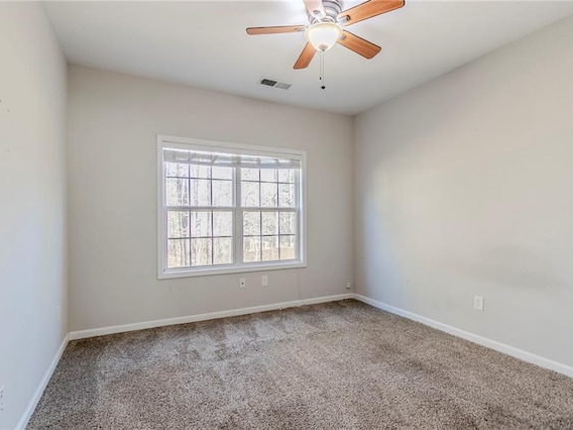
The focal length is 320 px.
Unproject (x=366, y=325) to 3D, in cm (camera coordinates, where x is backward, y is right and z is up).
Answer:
(-355, 89, -123)

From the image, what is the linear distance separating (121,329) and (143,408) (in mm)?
1553

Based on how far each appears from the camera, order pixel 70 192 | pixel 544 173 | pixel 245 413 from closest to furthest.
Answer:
pixel 245 413, pixel 544 173, pixel 70 192

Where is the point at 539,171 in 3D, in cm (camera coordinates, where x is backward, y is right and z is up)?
(-255, 205, 36)

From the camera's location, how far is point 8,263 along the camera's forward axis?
1.72 metres

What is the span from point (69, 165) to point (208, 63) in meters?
1.70

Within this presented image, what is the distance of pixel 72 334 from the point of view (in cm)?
319

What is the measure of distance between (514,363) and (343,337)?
4.72 feet

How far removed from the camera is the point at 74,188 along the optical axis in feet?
10.6

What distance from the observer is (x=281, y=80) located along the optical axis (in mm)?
3535

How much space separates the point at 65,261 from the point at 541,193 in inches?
166

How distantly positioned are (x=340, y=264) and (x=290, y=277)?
0.83 meters

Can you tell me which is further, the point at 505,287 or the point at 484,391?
the point at 505,287

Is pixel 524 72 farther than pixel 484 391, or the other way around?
pixel 524 72

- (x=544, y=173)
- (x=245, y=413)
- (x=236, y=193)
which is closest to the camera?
(x=245, y=413)

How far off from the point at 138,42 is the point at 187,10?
2.30ft

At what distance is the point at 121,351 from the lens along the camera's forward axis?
9.56 feet

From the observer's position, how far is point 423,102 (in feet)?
11.8

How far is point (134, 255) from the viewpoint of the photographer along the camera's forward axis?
3.47 m

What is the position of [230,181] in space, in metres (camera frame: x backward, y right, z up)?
(-4.06, -0.70, 0.43)

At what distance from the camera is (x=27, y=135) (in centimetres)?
201

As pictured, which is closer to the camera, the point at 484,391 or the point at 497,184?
the point at 484,391

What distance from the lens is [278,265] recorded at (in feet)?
13.9
